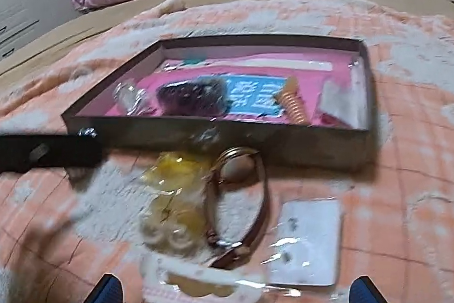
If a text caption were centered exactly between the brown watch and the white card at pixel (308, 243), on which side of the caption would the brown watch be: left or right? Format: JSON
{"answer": "left"}
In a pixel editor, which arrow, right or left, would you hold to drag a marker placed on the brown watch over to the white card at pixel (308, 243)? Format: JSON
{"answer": "right"}
